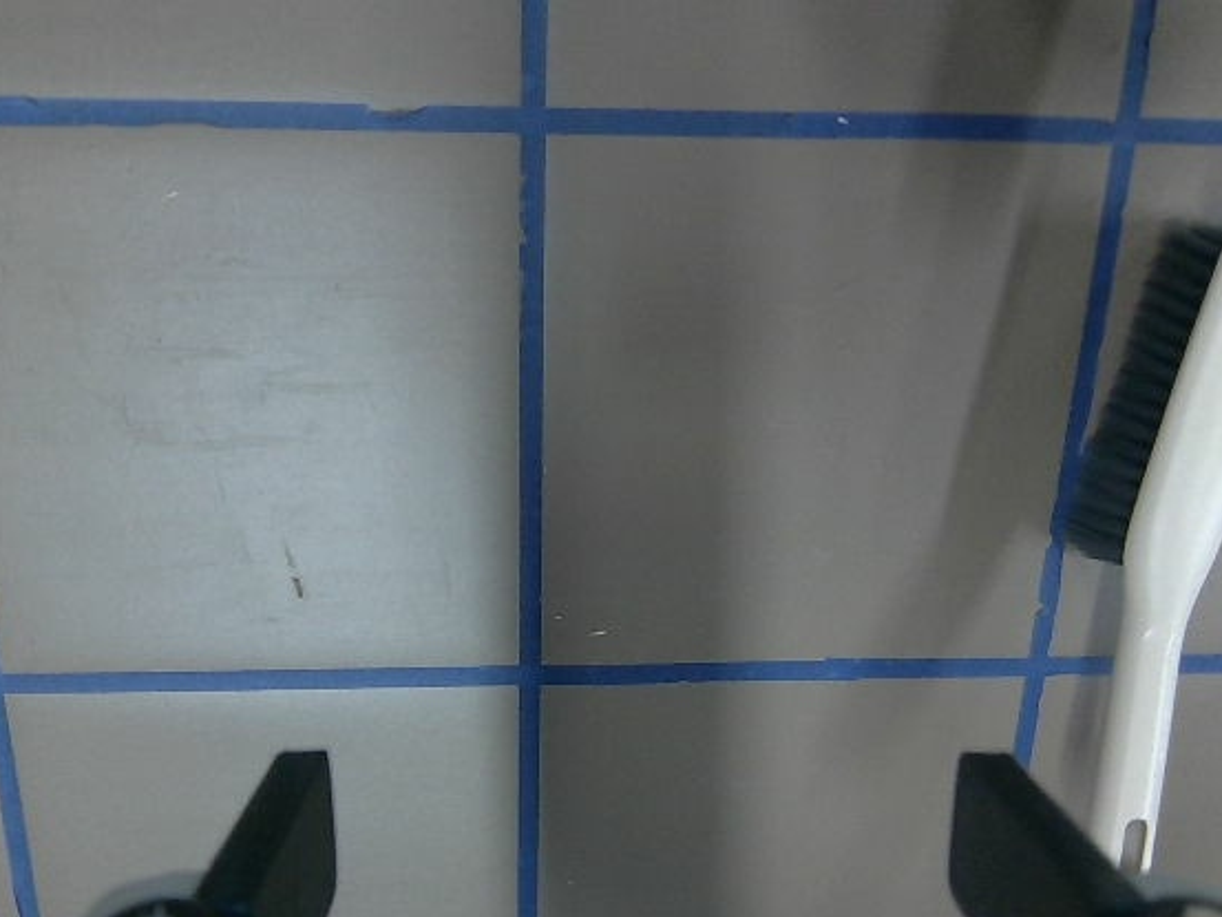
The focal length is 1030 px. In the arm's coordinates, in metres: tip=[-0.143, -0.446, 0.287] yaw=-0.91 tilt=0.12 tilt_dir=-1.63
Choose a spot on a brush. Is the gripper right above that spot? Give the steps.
Brush: at (1165, 458)
Where the gripper would land: (550, 429)
Error right in the picture: about 0.235 m
Error up in the picture: about -0.007 m
Picture right, in the arm's axes = (cos(yaw), sin(yaw)) = (cos(-0.91), sin(-0.91)) = (0.614, -0.790)
Picture up, in the arm's axes = (-sin(yaw), cos(yaw)) = (0.790, 0.614)
Move = error right * picture right + error up * picture up = 0.235 * (0.614, -0.790) + (-0.007) * (0.790, 0.614) = (0.139, -0.190) m
Target = tip + move = (-0.143, -0.446) + (0.139, -0.190) = (-0.004, -0.636) m
Distance to move = sqrt(0.139^2 + (-0.190)^2) = 0.235 m
Lined up (within 0.02 m)? 0.235 >= 0.02, so no
